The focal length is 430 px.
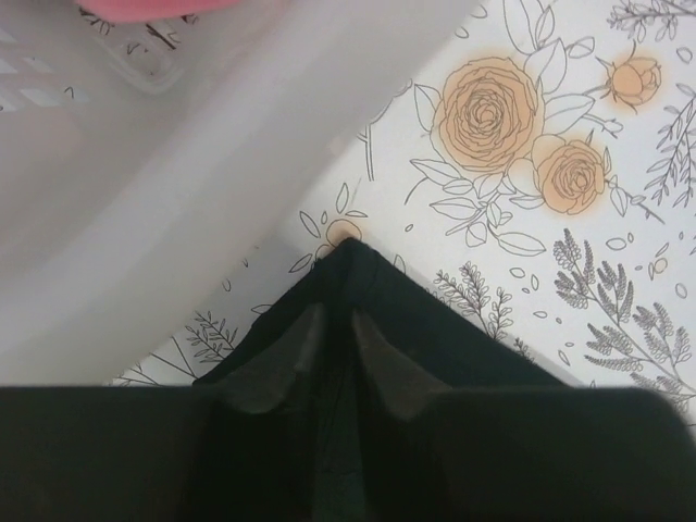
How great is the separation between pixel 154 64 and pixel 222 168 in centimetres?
3.6

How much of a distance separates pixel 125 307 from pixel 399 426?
13.3 cm

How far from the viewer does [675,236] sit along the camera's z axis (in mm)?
168

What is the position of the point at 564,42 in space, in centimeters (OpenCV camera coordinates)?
(7.7, -7.6, 14.4)

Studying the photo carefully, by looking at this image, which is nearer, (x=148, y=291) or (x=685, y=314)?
(x=148, y=291)

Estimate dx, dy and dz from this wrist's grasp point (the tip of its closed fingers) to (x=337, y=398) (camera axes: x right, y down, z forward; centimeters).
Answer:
(0.1, 3.3, 1.4)

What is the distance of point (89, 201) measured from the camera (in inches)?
5.42

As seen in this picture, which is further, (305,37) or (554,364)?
(554,364)

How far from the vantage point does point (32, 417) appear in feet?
0.11

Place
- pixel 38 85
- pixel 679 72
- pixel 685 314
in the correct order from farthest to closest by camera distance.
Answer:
pixel 685 314, pixel 679 72, pixel 38 85

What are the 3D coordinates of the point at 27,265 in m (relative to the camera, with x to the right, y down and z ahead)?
(-0.104, 0.000, 0.141)

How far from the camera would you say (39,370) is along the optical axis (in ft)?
0.49

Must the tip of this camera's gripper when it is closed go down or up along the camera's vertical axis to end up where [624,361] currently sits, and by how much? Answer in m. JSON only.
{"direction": "down", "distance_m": 0.023}

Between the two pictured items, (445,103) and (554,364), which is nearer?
(445,103)

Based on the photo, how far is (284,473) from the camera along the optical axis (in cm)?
6.1

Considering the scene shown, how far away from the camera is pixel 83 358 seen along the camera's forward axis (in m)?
0.15

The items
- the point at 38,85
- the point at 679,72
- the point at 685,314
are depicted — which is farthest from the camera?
the point at 685,314

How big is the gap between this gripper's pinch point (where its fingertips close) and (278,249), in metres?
0.03

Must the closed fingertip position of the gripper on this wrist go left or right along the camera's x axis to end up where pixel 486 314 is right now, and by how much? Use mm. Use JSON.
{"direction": "right", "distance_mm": 59}

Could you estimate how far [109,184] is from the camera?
0.449 ft

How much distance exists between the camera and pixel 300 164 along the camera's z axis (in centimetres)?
14.4

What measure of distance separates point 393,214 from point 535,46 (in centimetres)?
7.4

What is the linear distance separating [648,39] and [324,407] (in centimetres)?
17.6

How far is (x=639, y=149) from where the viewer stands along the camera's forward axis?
0.16 m

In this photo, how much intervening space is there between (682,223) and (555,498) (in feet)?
0.61

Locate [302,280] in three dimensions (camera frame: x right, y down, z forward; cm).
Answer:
(-1.3, 0.5, 15.3)

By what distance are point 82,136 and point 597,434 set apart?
151mm
